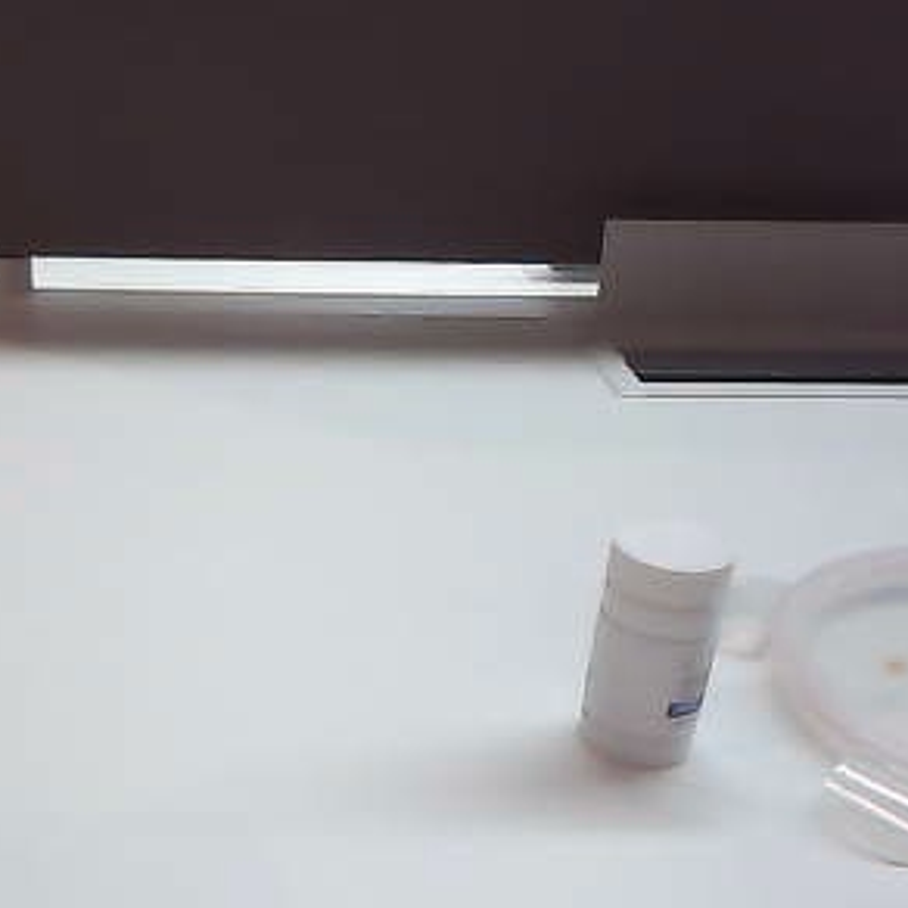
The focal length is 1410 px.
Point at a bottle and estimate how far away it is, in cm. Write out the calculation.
Location: (670, 567)
Edges: (628, 759), (678, 525)
Size in the image = √((678 - 628)² + (759 - 525)²) = 239 px
Physical size ≈ 6.8 cm
Distance from the camera = focal length × physical size / size in the image = 1410 × 6.8 / 239 = 40.1 cm
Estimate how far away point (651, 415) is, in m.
0.644
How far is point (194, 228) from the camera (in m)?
0.750
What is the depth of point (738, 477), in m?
0.586
